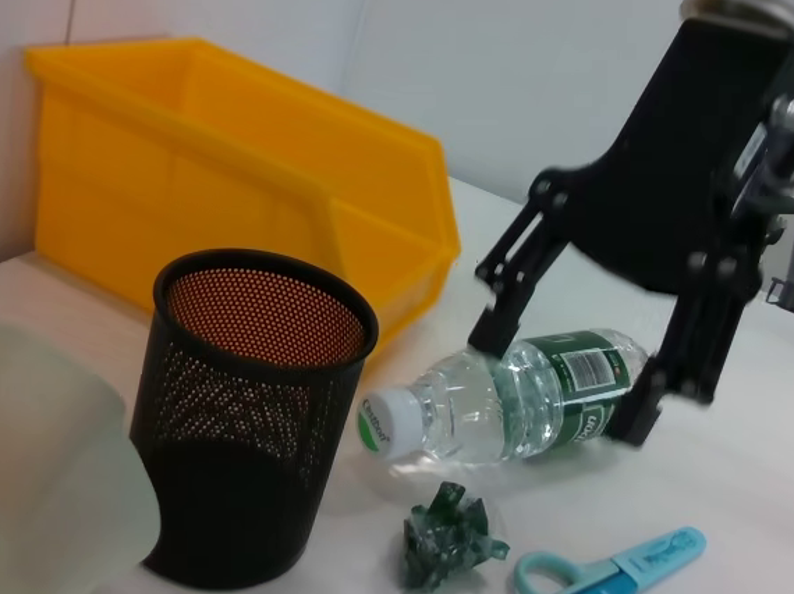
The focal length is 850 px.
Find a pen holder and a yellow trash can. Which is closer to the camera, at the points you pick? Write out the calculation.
Pen holder: at (251, 416), depth ≈ 28.9 cm
Yellow trash can: at (243, 164), depth ≈ 40.3 cm
Comparison: 28.9 < 40.3
Closer: pen holder
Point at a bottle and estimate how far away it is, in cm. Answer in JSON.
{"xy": [523, 397], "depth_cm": 41.8}
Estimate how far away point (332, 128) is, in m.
0.520
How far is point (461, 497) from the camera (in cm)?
36.4
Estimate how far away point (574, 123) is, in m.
0.808
